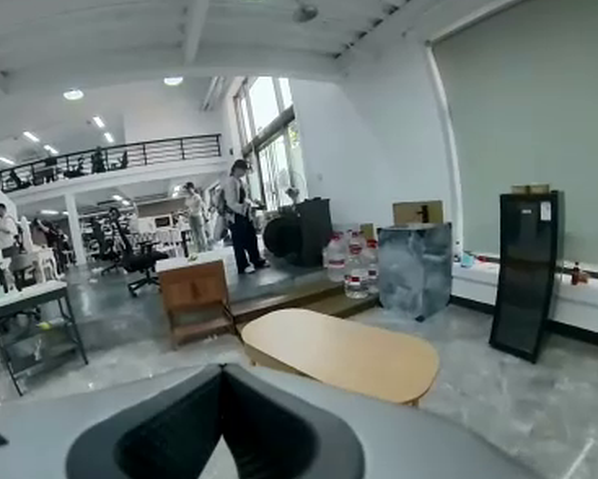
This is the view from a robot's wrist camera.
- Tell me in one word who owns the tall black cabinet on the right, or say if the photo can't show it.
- Unknown
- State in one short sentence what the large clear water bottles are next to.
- The water bottles are next to a grey marbled box-shaped object.
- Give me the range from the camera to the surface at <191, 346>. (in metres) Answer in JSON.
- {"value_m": 2.01}
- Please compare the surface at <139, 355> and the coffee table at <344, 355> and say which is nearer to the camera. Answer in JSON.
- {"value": "coffee table at <344, 355>"}
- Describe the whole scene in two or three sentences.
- This is a bright, open indoor space with white walls, a shiny grey floor and an upper level with a black railing. A light wooden table with rounded corners stands in the foreground, with water bottles and a tall black cabinet beyond it. Several people are standing in the background near desks and chairs.
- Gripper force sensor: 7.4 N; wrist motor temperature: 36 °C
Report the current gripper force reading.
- 7.4 N
